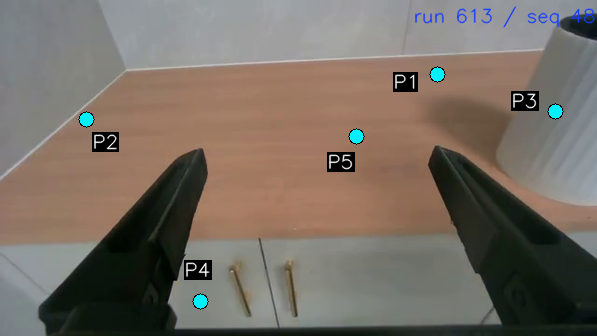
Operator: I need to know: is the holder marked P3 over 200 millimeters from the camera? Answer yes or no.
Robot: Yes.
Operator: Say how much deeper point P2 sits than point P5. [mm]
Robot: ~99 millimeters.
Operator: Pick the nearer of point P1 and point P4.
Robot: Point P4.
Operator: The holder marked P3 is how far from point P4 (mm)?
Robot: ~601 millimeters.
